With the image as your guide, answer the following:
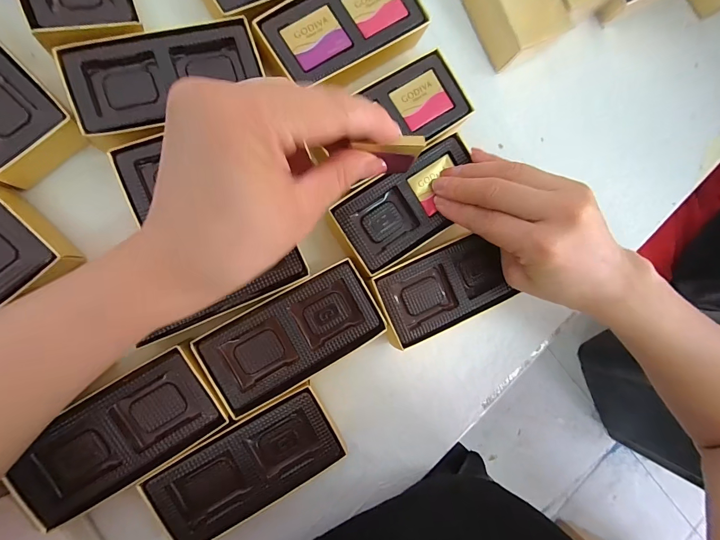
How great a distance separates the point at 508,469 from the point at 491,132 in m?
1.11

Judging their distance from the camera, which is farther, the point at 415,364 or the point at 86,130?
the point at 415,364

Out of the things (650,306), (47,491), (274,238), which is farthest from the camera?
(650,306)

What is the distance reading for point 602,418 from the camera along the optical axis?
1157 millimetres

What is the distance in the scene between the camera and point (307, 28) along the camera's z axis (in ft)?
0.78

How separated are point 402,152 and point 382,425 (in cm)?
20.3

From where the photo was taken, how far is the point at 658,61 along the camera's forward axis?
0.35m

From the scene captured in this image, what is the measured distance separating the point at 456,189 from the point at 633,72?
0.847 feet

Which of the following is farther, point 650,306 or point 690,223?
point 690,223

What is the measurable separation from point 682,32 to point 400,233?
368mm

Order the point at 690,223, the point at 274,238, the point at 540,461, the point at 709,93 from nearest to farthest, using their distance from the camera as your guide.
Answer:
the point at 274,238
the point at 709,93
the point at 690,223
the point at 540,461

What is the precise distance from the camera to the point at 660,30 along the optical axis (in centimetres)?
34.0

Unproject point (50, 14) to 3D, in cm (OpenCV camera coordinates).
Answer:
(-17.9, -14.8, 20.4)

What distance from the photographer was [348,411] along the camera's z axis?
0.882 feet

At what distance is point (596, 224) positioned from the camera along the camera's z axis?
0.21 m

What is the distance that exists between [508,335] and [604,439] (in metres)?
1.20

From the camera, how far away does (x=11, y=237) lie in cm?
20.4

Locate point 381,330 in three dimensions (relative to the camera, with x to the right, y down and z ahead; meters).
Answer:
(0.015, 0.042, 0.243)

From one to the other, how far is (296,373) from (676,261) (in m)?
0.65

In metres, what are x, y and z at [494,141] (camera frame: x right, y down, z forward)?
(0.115, -0.110, 0.302)

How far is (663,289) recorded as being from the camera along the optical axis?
23.7 cm

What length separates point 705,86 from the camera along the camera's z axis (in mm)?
353

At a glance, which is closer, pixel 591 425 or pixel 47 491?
pixel 47 491
